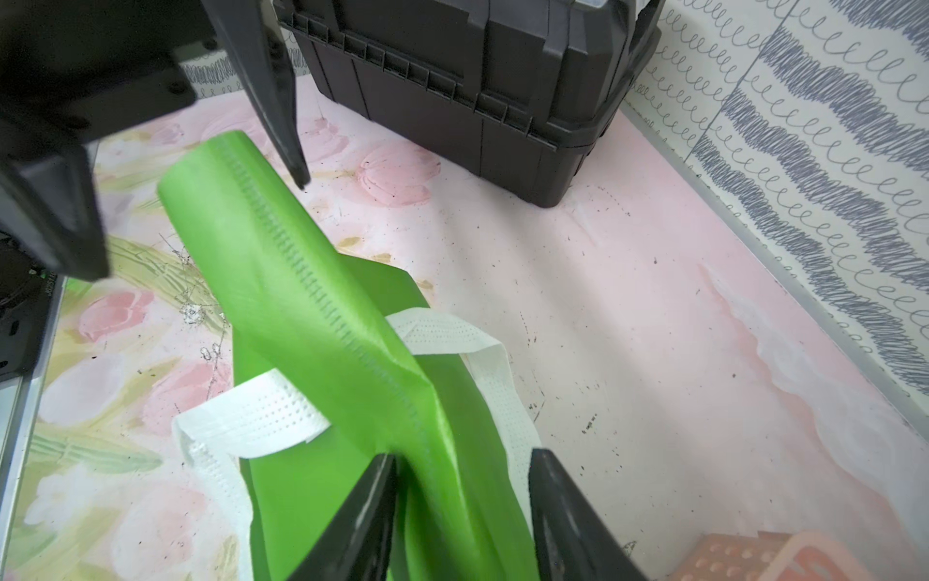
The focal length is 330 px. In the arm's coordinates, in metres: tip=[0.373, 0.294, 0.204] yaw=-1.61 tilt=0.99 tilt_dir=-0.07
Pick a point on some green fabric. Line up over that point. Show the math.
Green fabric: at (307, 301)
Going straight down, the gripper lands at: (462, 469)
Offset right in the picture ~ -0.044 m
Offset up in the picture ~ 0.037 m
Picture right, in the arm's axes = (cos(yaw), sin(yaw)) = (cos(-1.61), sin(-1.61)) = (-0.039, -0.999)
Picture up, in the arm's axes = (-sin(yaw), cos(yaw)) = (0.999, -0.039)
Move = offset right * picture right + offset up * picture up = -0.044 * (-0.039, -0.999) + 0.037 * (0.999, -0.039) = (0.039, 0.043) m
Goal = tip + move = (0.373, 0.294) + (0.039, 0.043) = (0.412, 0.337) m
Distance to move = sqrt(0.039**2 + 0.043**2) = 0.058 m
Lined up to begin with (within 0.02 m)? 0.058 >= 0.02, so no
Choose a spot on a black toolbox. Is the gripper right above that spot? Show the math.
Black toolbox: at (498, 81)
Going straight down, the gripper lands at: (462, 469)
Offset right in the picture ~ 0.034 m
Offset up in the picture ~ 0.291 m
Picture right, in the arm's axes = (cos(yaw), sin(yaw)) = (cos(-1.61), sin(-1.61)) = (-0.039, -0.999)
Picture up, in the arm's axes = (-sin(yaw), cos(yaw)) = (0.999, -0.039)
Move = offset right * picture right + offset up * picture up = 0.034 * (-0.039, -0.999) + 0.291 * (0.999, -0.039) = (0.289, -0.045) m
Goal = tip + move = (0.373, 0.294) + (0.289, -0.045) = (0.662, 0.249) m
Distance to move = sqrt(0.289**2 + (-0.045)**2) = 0.292 m
Lined up (within 0.02 m)? 0.292 >= 0.02, so no
